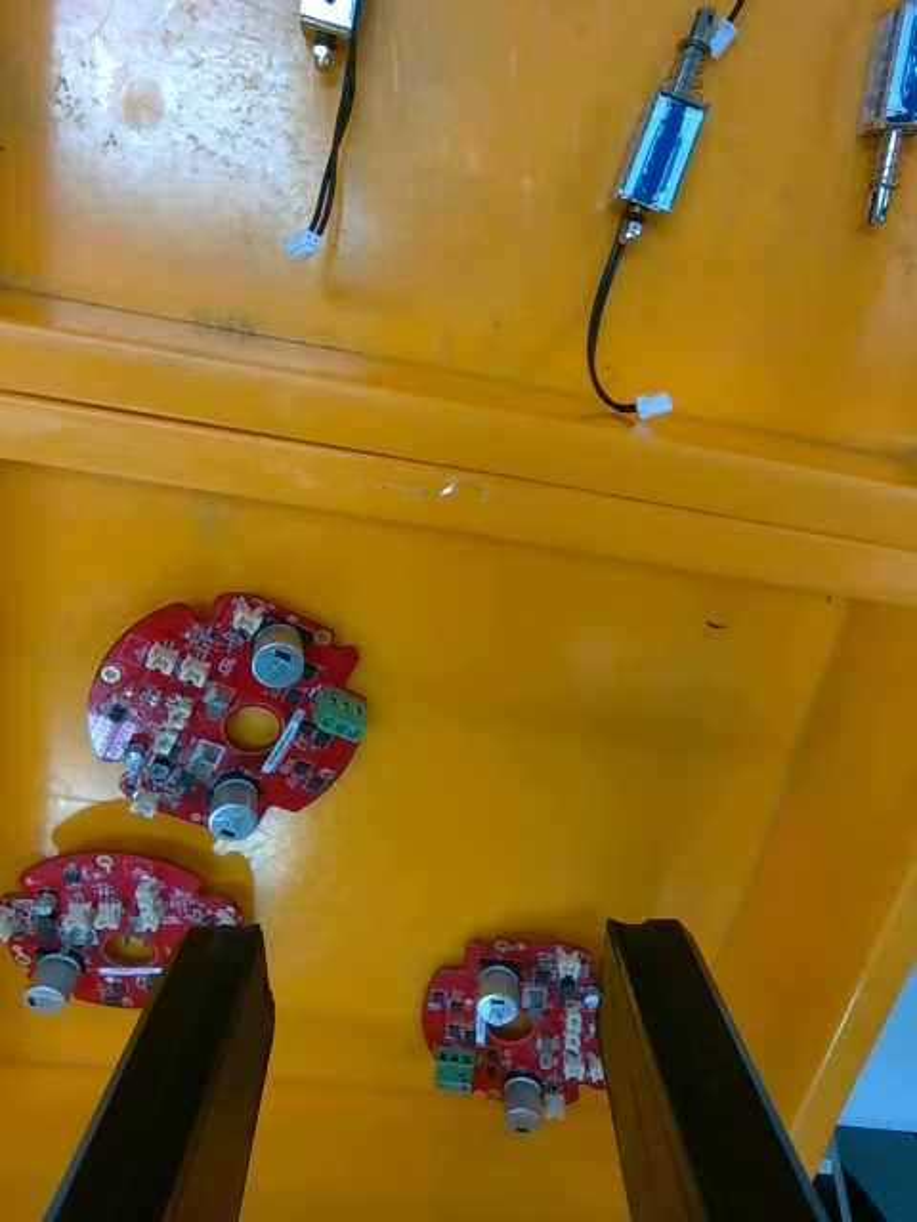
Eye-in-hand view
For the log: distance between the silver cylinder at (276, 655) and the round red circuit board at (558, 995)? A rough figure will do. Reply in plain English.
I'd say 19 cm.
In this image, which is closer: the silver cylinder at (276, 655) or the round red circuit board at (558, 995)? Reply in plain English.
The silver cylinder sits closer.
